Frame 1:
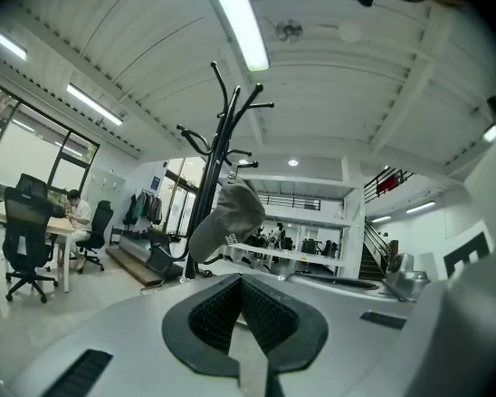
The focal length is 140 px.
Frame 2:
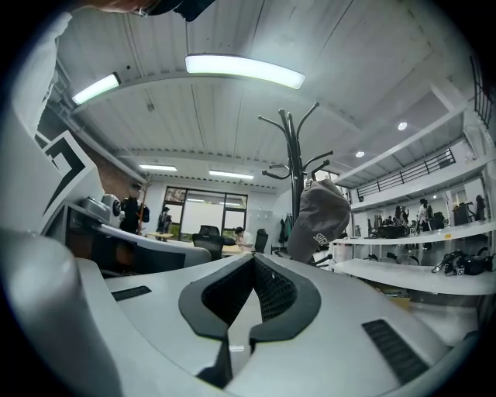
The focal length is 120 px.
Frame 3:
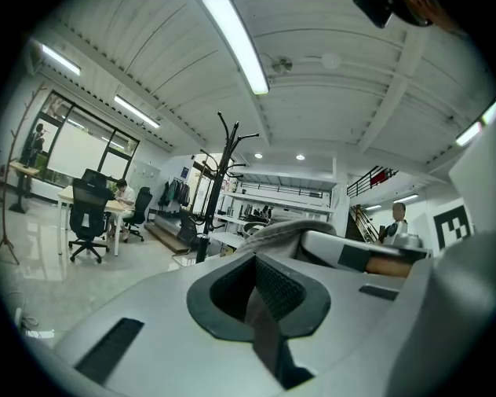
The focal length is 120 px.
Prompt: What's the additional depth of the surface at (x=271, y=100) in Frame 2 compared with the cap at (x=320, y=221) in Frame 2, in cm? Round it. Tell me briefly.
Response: Roughly 105 centimeters farther from the camera.

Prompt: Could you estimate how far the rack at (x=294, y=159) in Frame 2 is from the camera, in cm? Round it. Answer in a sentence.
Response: It's about 43 centimeters away.

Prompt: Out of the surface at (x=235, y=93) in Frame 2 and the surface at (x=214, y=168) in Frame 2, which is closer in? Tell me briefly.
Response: the surface at (x=235, y=93) in Frame 2

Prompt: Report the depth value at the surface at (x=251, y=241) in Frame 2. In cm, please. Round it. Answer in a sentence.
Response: Its depth is about 260 centimeters.

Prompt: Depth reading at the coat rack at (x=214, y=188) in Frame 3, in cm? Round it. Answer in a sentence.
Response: I'd say 64 centimeters.

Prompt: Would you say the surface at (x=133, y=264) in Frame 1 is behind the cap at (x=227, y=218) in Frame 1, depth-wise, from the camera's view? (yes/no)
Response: yes

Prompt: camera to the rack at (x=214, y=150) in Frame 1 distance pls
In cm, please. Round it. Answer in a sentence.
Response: That's 40 centimeters.

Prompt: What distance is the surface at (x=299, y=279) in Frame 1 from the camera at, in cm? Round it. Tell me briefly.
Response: Looks like 12 centimeters.

